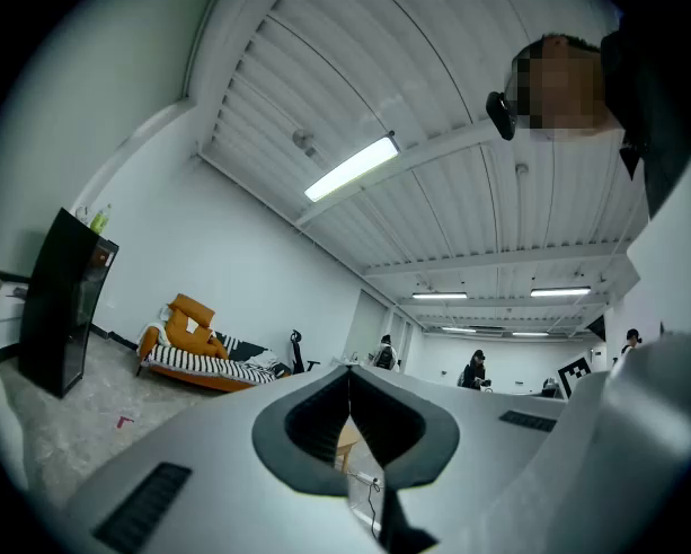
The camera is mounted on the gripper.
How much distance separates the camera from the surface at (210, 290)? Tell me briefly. About 1.95 meters.
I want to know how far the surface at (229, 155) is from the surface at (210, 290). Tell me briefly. Roughly 1.99 meters.
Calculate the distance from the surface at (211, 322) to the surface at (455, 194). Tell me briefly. Roughly 3.40 meters.
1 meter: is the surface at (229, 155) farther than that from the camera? yes
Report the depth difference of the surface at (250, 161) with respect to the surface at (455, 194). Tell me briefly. Something like 0.36 meters.
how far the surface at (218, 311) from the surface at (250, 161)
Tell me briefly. Roughly 2.16 meters in a straight line.
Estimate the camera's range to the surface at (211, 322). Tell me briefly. It's 1.88 meters away.
